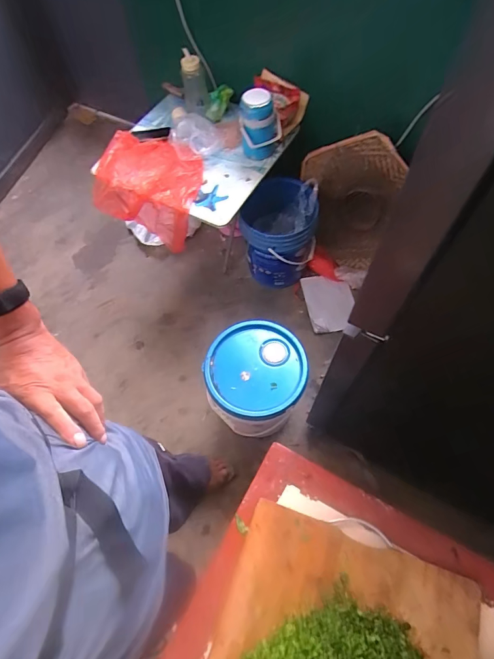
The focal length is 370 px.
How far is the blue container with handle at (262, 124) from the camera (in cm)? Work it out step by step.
Opposite edges: (255, 87), (263, 160)
Real size ~ 27.8 cm
Size in the image = sqrt((263 - 255)**2 + (160 - 87)**2) = 73 px
Distance from the camera = focal length * real size / size in the image = 370 * 27.8 / 73 = 140.9 cm
